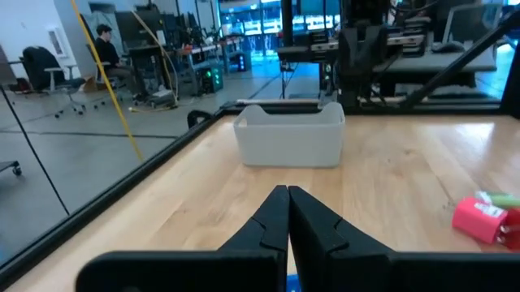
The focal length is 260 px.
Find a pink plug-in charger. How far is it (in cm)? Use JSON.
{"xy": [479, 217], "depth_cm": 28.1}
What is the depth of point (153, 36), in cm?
381.5
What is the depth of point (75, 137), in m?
3.320
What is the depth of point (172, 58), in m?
4.234
